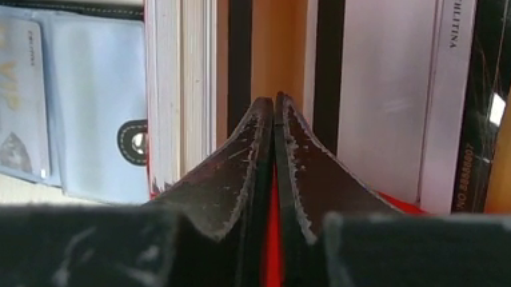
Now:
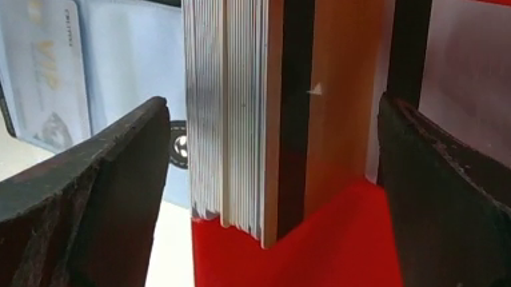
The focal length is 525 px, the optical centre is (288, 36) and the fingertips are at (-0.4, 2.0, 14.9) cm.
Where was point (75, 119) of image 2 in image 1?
[33, 137]
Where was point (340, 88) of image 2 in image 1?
[276, 80]
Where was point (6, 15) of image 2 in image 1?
out of view
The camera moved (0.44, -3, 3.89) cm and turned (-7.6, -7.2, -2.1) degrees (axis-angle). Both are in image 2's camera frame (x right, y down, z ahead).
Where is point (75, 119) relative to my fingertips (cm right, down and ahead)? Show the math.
Same point in image 1: (33, 137)
Lens distortion: small
Corrected for the turn = (33, 137) rotated by (7.6, 7.2, 2.1) degrees = (111, 55)
Disparity in y = 55 - 119 = -64 px
Pixels from centre = 55 - 36 = 19 px
Depth = (focal length · move down - pixels from centre · move ahead) / disparity = (525 · (-3) - 19 · 3.89) / (-64) = (-1575 - 73.91) / (-64) = -1648.91 / (-64) = 25.8 cm
Right of the camera = (x - centre x) · depth / focal length = (75 - 288) · 25.8 / 525 = -10.5 cm
Down from the camera = (y - centre y) · depth / focal length = (119 - 36) · 25.8 / 525 = 4.1 cm
From the fingertips = (right, down, depth) - fingertips = (-10.5, 4.1, 25.8) - (-0.4, 2.0, 14.9) = (-10.1, 2.1, 10.9) cm
Between the fingers? no
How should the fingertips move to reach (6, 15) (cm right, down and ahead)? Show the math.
Same point in image 1: out of view, so can't triangulate
Depth ≈ 25.7 cm
Right of the camera ≈ -14.0 cm
Down from the camera ≈ -1.0 cm
From the fingertips = (right, down, depth) - fingertips = (-14.0, -1.0, 25.7) - (-0.4, 2.0, 14.9) = (-13.6, -3.0, 10.8) cm
Between the fingers? no
